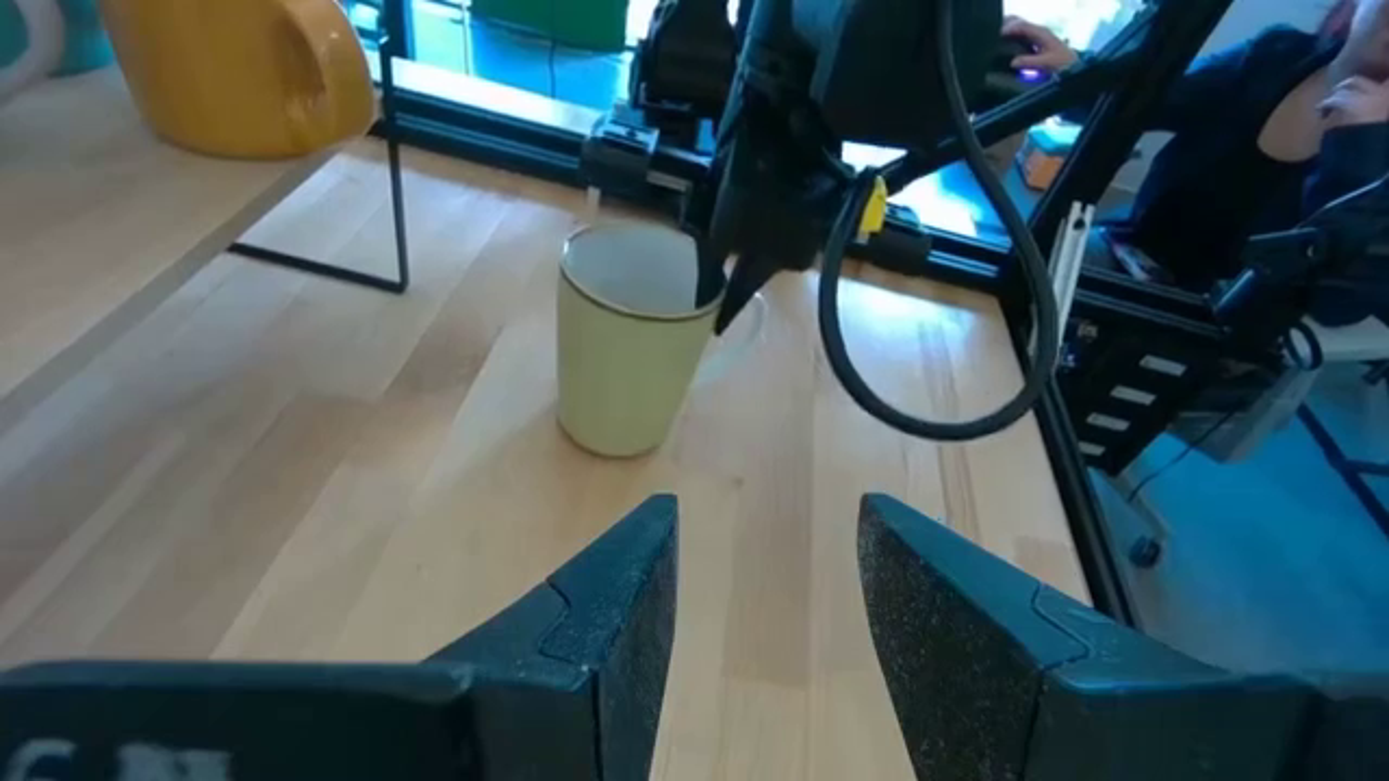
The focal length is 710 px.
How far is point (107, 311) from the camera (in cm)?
25.7
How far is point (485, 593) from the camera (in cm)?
37.3
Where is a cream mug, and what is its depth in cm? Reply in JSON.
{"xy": [634, 324], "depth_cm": 36.8}
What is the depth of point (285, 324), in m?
0.478
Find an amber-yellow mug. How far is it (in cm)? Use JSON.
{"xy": [248, 77], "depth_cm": 31.7}
